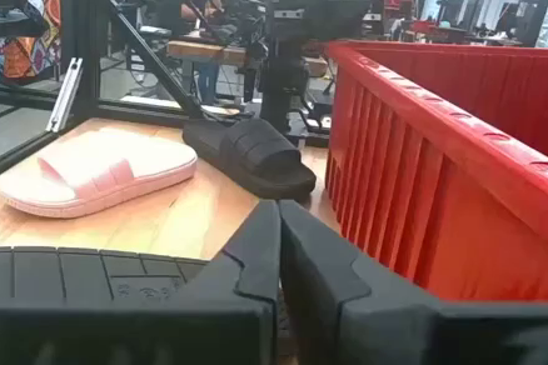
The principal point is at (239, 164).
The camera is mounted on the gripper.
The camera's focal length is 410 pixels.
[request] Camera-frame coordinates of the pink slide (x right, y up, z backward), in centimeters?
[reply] [-14.9, -0.2, -47.3]
